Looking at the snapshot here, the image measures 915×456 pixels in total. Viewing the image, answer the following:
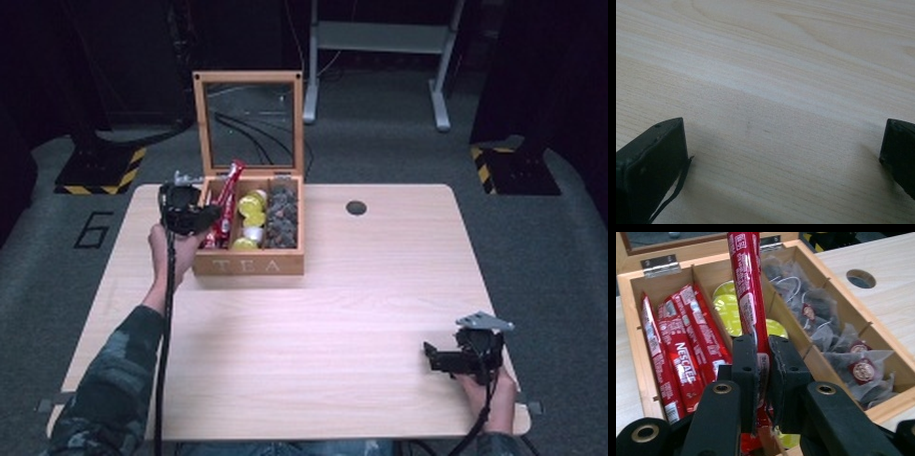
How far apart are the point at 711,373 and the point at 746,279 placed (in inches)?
3.60

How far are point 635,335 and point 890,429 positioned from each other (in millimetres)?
270

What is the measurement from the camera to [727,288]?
26.4 cm

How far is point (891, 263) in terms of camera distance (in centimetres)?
43.3

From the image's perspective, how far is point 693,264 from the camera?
24.7cm

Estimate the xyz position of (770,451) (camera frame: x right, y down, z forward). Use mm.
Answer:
(4, 81, 172)

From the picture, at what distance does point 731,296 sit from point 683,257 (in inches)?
2.72

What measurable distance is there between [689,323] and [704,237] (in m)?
0.110

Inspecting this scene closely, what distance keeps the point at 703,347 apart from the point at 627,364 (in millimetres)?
118

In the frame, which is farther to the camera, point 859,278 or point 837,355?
point 859,278

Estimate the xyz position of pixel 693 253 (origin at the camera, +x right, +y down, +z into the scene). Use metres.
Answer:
(-0.082, -0.103, 0.248)

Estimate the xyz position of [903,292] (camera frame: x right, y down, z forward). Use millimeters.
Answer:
(219, -84, 389)

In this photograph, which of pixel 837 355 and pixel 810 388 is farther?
pixel 837 355

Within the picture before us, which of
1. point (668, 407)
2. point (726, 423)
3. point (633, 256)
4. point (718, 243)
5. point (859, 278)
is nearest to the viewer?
point (726, 423)

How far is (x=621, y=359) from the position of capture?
24.6 centimetres

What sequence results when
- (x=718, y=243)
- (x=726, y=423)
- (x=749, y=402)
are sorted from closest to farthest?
(x=726, y=423)
(x=749, y=402)
(x=718, y=243)

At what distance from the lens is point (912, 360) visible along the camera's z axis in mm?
215

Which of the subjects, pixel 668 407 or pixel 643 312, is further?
pixel 643 312

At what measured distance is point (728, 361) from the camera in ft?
0.629

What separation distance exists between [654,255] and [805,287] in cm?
17.2

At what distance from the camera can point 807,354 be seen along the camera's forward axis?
219 mm

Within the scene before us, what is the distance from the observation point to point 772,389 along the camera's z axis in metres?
0.091

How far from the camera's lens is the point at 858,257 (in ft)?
1.410
